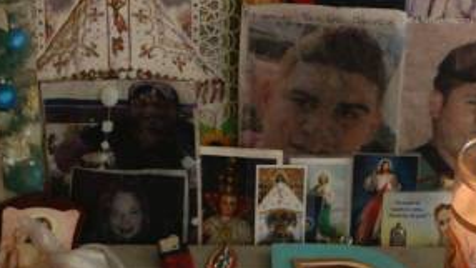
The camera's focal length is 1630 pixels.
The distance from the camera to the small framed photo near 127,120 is 149 centimetres.
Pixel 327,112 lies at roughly 149 centimetres from the camera.
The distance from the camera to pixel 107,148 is 150 centimetres.
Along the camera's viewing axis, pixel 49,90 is 149 centimetres out.
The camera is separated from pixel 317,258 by 150 centimetres.
